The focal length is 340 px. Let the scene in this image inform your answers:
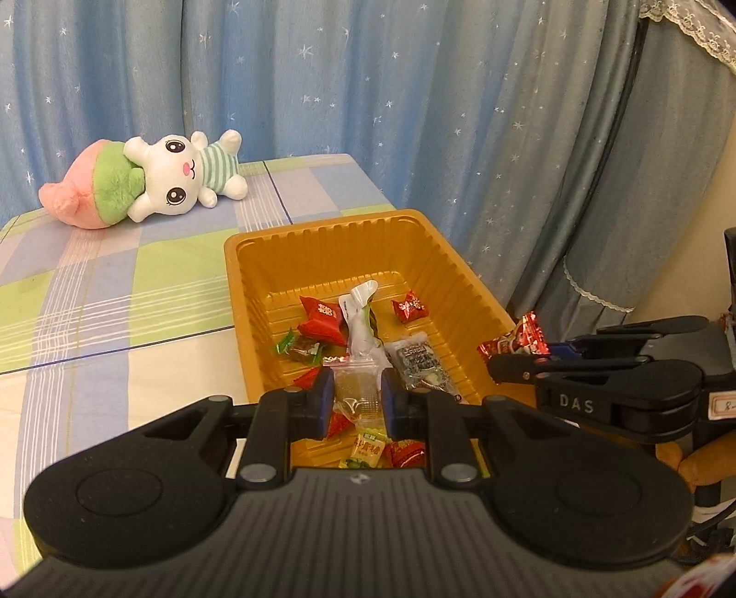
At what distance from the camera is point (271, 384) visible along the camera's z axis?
0.233 metres

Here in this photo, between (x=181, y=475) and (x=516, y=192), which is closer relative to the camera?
(x=181, y=475)

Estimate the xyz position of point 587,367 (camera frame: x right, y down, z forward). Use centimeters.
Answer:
(11.4, 3.8, 14.1)

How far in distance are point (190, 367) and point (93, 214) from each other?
30.0 cm

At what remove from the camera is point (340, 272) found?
37.4 cm

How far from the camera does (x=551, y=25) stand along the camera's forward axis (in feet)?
2.185

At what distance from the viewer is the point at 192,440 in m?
0.068

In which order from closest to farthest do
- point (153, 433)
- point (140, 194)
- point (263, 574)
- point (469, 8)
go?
point (263, 574) → point (153, 433) → point (140, 194) → point (469, 8)

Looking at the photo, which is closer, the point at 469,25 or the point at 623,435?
the point at 623,435

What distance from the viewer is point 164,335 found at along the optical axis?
1.002ft

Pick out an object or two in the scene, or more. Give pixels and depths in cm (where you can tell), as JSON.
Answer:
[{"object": "speckled clear packet", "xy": [416, 361]}, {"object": "clear sachet", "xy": [357, 393]}, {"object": "open tablecloth", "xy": [115, 304], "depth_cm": 32.5}, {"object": "plush bunny", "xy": [152, 180], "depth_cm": 40.6}, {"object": "orange tray", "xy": [258, 285]}]

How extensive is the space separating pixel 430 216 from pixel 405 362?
0.725m

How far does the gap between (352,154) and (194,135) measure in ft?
1.460

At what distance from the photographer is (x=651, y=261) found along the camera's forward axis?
843mm

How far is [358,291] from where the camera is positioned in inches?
13.11

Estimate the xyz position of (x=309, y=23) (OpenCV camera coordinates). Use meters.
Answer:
(-0.096, -0.511, 0.504)

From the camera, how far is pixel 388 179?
2.930 ft

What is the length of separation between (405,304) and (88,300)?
37.6 cm
